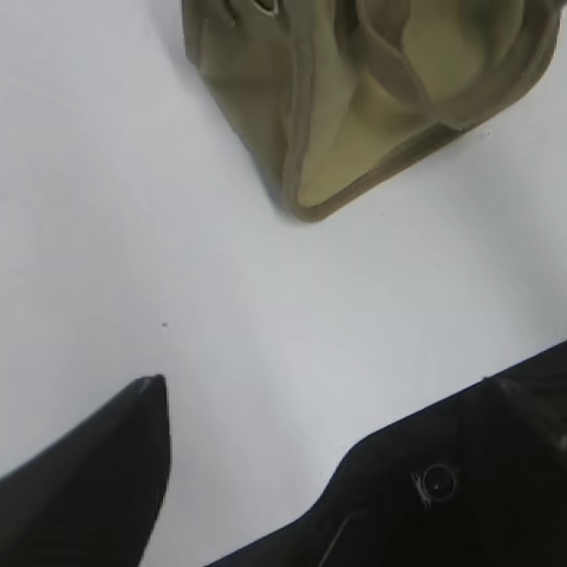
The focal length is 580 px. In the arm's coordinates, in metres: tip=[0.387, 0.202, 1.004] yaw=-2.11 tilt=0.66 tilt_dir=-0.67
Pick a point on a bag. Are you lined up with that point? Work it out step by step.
Bag: pixel (346, 106)
Going straight down, the gripper lands at: (276, 437)
Gap right in the image ≈ 0.031 m
Gap up in the image ≈ 0.183 m
Image right, in the arm's axes = (cos(yaw), sin(yaw)) = (cos(-2.11), sin(-2.11)) = (-0.513, -0.858)
Image up, in the arm's axes = (-sin(yaw), cos(yaw)) = (0.858, -0.513)
Move = gap right × image right + gap up × image up = 0.031 × (-0.513, -0.858) + 0.183 × (0.858, -0.513) = (0.141, -0.120) m
New position = tip + move = (0.387, 0.202) + (0.141, -0.120) = (0.528, 0.082) m
Distance to move = √(0.141² + (-0.120)²) = 0.185 m
Lined up (within 0.02 m)? 0.185 ≥ 0.02, so no
